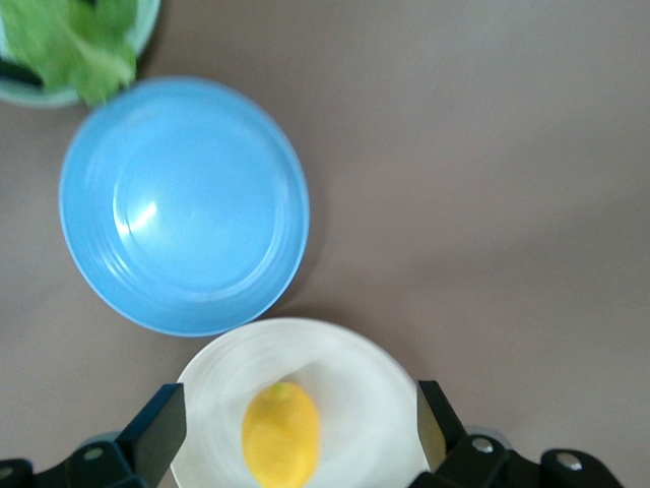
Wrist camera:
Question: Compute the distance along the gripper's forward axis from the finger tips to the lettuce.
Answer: Approximately 135mm.

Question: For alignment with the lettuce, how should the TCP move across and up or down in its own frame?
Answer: Translate 168mm left and 190mm up.

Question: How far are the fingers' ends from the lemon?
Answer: About 150mm from the lemon.

